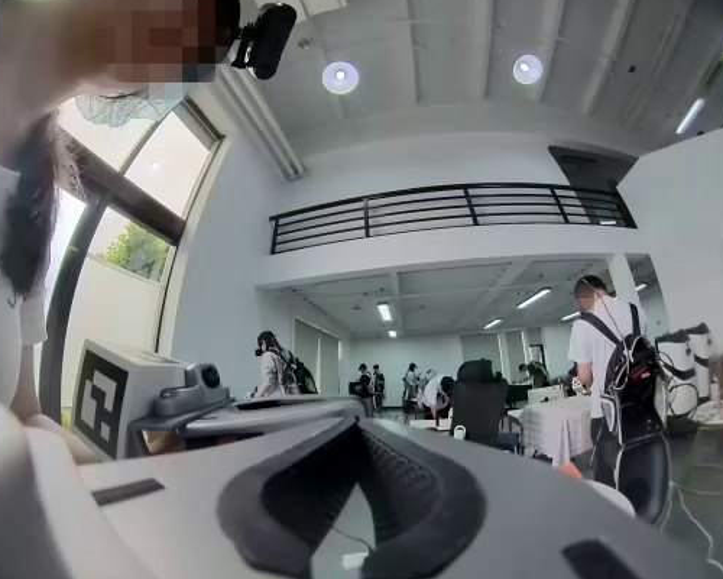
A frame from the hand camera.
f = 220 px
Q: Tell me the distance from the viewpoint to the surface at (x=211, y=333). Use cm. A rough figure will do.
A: 215
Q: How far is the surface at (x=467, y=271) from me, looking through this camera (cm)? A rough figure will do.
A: 329
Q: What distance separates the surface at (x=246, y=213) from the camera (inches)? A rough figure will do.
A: 117
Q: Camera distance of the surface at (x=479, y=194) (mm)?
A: 2957
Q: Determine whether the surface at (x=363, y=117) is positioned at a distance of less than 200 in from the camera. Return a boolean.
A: True
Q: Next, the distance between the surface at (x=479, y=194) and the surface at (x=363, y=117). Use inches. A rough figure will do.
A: 100
